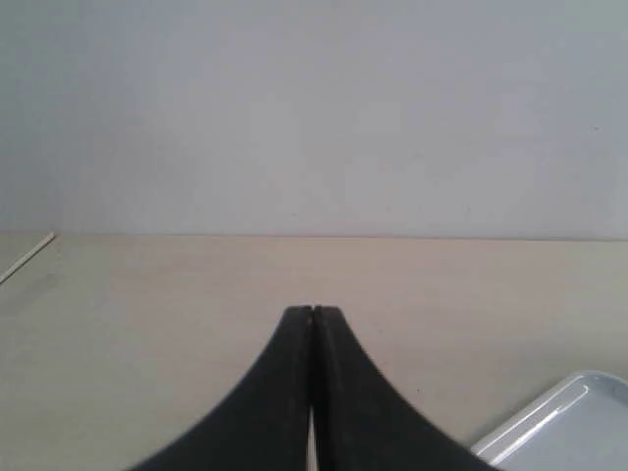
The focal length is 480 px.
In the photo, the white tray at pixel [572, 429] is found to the right of the gripper.
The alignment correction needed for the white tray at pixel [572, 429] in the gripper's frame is 0.199 metres right and 0.216 metres down.
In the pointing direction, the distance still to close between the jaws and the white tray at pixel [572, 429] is 0.193 metres.
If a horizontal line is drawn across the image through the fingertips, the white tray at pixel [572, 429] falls below it.
